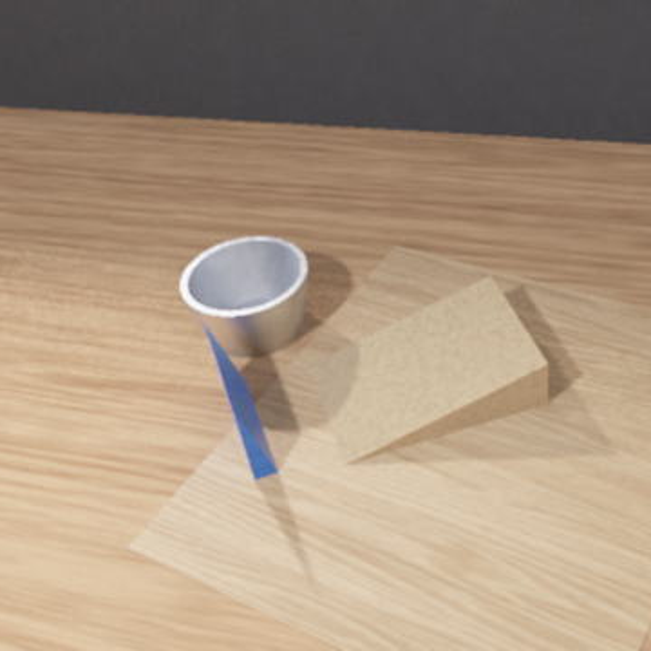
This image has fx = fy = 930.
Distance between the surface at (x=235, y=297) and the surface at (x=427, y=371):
20cm
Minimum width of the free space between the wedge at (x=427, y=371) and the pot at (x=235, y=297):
3cm
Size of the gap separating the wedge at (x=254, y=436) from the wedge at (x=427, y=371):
5cm
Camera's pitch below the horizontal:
40 degrees
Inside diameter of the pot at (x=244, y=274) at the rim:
9cm
